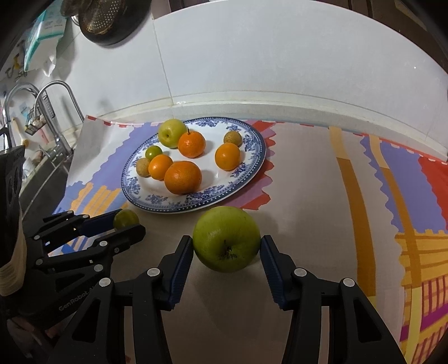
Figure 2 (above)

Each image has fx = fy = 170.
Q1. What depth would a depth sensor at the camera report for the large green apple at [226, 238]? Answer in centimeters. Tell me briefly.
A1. In camera coordinates, the large green apple at [226, 238] has a depth of 10.1 cm.

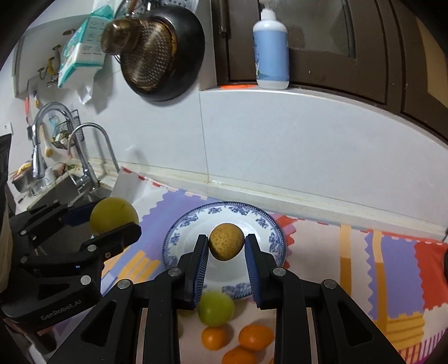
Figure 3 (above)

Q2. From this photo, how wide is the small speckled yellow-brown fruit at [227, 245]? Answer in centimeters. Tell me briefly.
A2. The small speckled yellow-brown fruit at [227, 245] has a width of 2.8 cm.

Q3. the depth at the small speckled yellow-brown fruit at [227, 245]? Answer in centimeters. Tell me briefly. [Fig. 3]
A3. The small speckled yellow-brown fruit at [227, 245] lies at roughly 11.4 cm from the camera.

